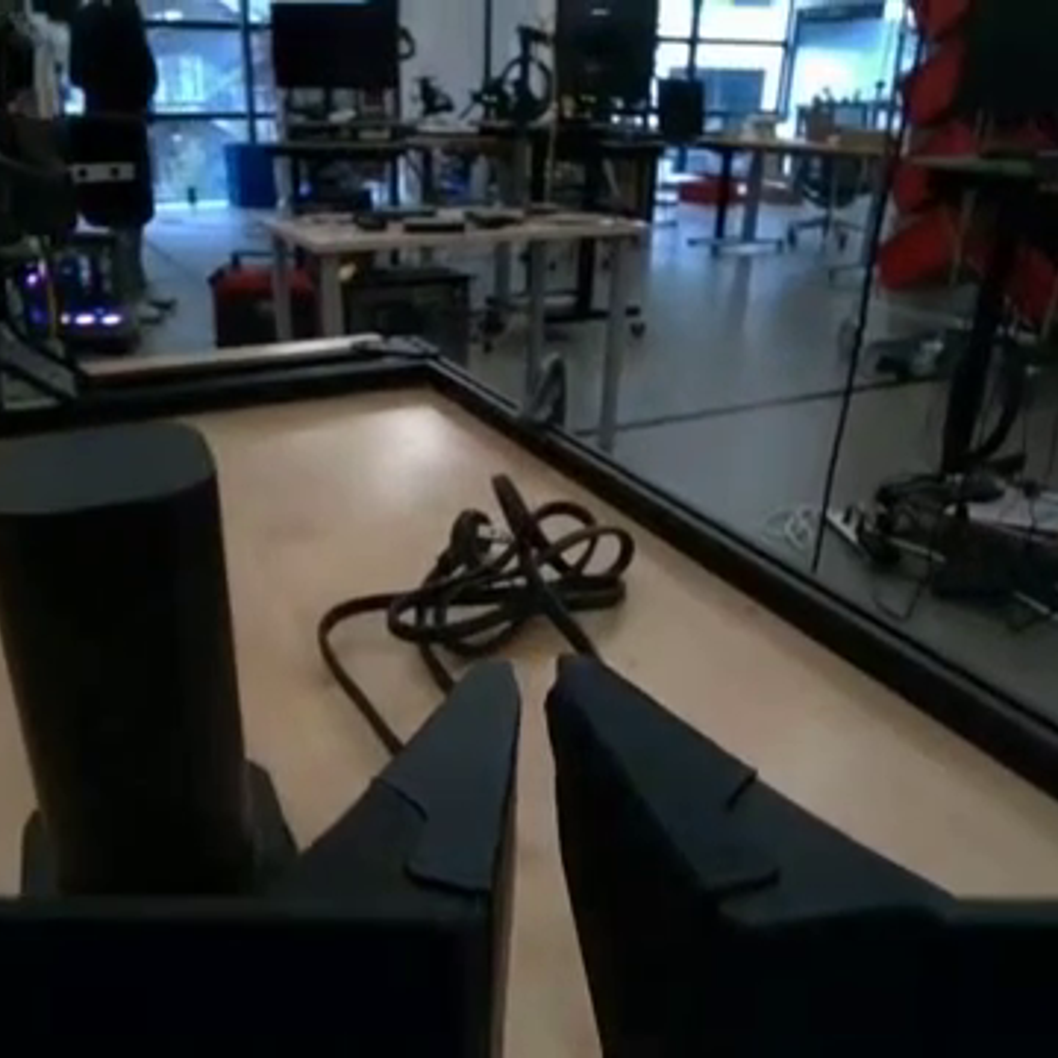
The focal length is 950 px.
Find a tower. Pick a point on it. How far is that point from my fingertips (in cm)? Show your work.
Where the fingertips would meet: pixel (529, 698), depth: about 10.9 cm
Tower: pixel (130, 662), depth: about 23.2 cm
Ahead = object depth - fingertip depth = 23.2 - 10.9 = 12.3 cm
Right of the fingertips: about -8.5 cm
Down from the fingertips: about 1.3 cm
Straight-line distance = sqrt(ahead^2 + right^2 + down^2) = sqrt(12.3^2 + (-8.5)^2 + 1.3^2) = 15.0 cm
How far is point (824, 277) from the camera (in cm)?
529.1
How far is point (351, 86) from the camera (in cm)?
376.8
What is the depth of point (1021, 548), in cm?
231.1
